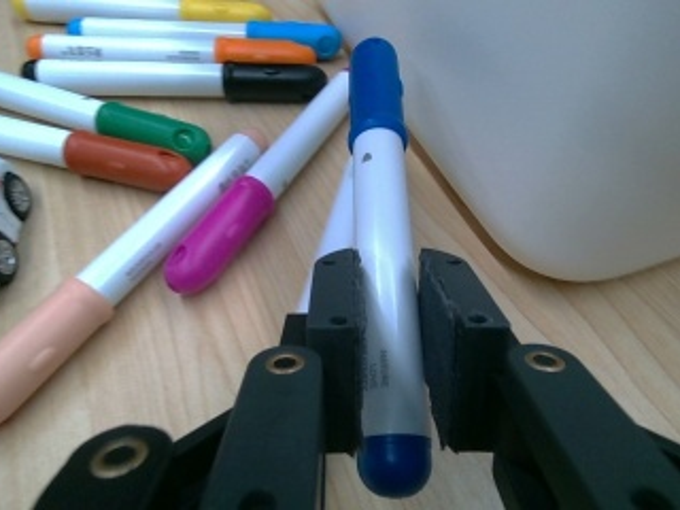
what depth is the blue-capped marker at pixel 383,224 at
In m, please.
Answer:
0.112 m.
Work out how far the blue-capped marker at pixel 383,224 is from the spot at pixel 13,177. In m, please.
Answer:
0.138 m.
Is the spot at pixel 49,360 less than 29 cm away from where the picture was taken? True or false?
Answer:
True.
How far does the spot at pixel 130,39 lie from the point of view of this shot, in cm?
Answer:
21.9 cm.
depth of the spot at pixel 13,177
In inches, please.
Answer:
6.5 in.
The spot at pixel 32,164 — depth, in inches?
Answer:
7.4 in.
